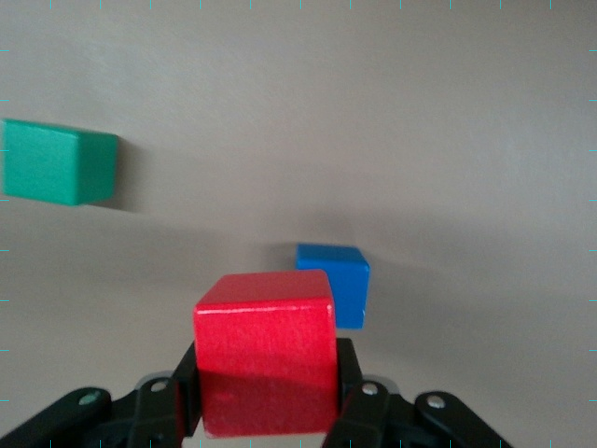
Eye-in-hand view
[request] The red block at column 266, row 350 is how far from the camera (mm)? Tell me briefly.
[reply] Roughly 126 mm from the viewpoint.
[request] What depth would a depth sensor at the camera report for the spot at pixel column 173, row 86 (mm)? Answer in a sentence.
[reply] I'd estimate 267 mm.
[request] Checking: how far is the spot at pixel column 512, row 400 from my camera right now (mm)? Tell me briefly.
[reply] Close to 322 mm.
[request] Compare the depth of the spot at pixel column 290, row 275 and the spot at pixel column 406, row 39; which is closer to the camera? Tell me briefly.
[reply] The spot at pixel column 290, row 275.
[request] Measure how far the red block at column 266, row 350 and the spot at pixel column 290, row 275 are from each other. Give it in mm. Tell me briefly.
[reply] Close to 45 mm.
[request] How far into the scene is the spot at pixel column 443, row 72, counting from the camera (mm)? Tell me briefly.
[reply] Depth: 266 mm.
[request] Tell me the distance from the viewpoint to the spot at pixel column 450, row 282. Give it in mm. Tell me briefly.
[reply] 299 mm from the camera.
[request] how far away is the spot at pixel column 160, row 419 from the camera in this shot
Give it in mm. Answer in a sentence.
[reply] I'd say 97 mm.
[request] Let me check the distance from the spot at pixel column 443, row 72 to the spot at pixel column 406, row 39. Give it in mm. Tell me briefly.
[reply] roughly 37 mm
